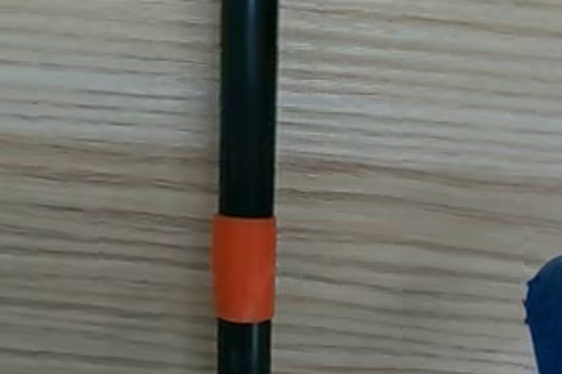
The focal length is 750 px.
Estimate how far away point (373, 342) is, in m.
0.194
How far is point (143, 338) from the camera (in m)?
0.187
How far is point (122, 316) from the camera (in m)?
0.184
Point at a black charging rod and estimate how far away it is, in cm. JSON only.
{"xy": [247, 52], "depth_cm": 14.8}
